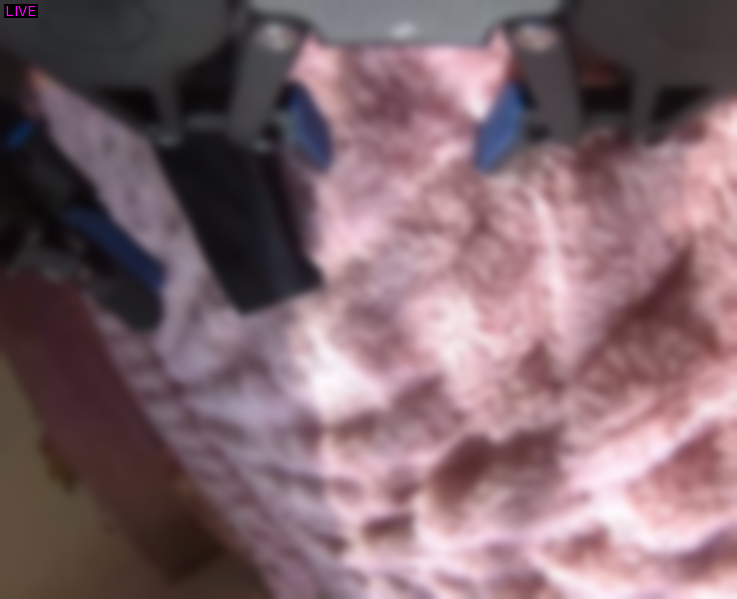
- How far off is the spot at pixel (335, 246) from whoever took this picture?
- Roughly 0.208 meters.
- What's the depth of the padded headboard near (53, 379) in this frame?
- 1.558 meters.
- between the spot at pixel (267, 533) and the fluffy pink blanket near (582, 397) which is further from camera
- I think the spot at pixel (267, 533).
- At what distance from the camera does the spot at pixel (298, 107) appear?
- About 0.101 meters.
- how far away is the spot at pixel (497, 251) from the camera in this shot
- 0.159 meters from the camera.
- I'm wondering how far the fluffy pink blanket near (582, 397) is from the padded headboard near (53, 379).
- About 2.071 meters.
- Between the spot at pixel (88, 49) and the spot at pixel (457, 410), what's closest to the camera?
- That's the spot at pixel (88, 49).
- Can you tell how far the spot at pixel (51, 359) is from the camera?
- It's roughly 1.562 meters from the lens.
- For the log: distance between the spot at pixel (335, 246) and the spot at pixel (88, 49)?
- Roughly 0.158 meters in a straight line.
